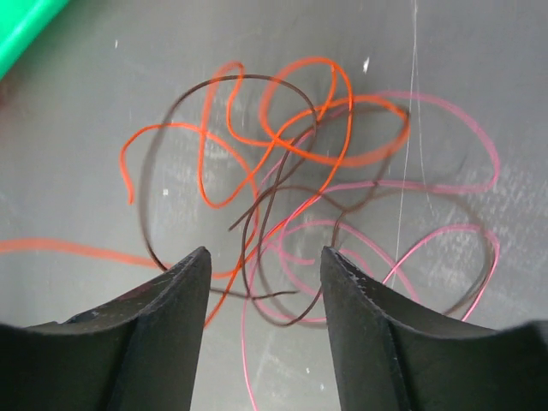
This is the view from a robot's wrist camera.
Give the pixel coordinates of the grey table.

column 77, row 111

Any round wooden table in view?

no

How far does the camera sit from the spot at column 136, row 251?

approx. 272mm

